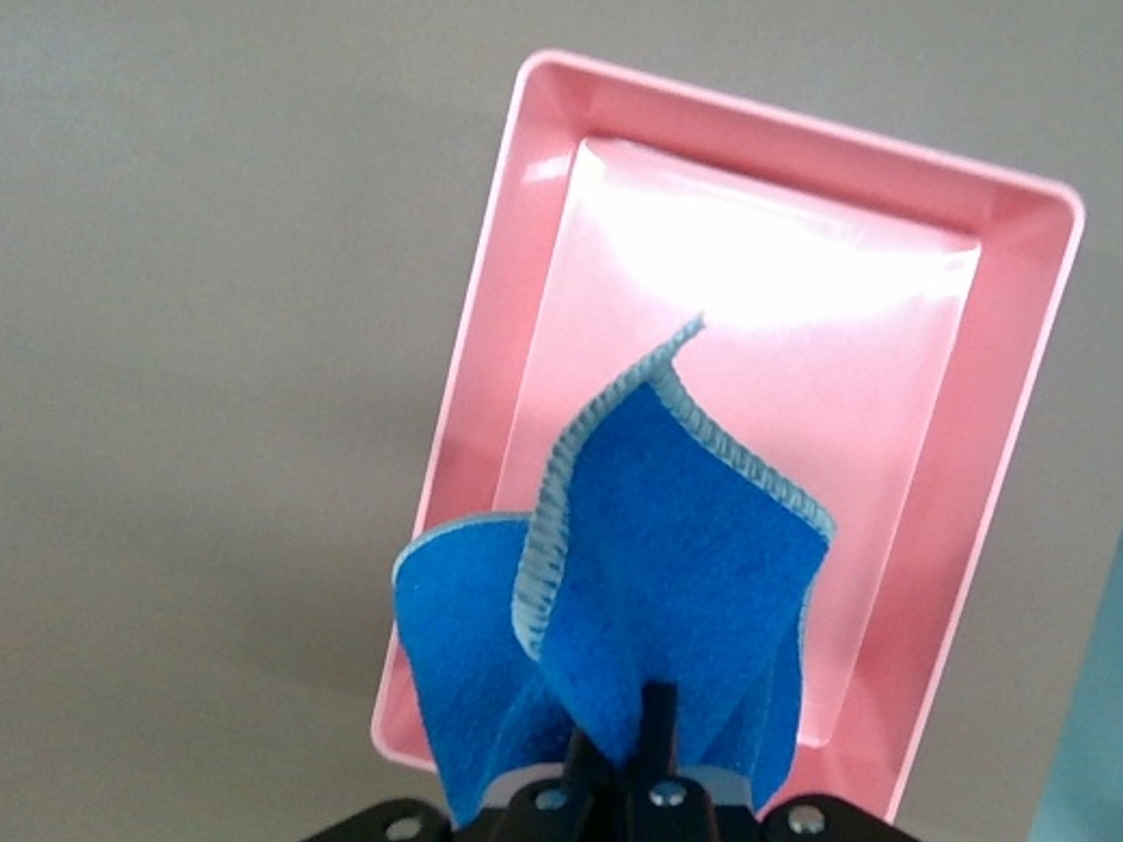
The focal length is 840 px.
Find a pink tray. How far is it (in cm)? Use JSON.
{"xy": [877, 277], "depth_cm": 44.1}
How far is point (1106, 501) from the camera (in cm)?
44.9
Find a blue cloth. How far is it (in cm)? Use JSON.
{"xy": [666, 555], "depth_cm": 14.5}
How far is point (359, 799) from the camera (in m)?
0.492
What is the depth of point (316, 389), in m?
0.462
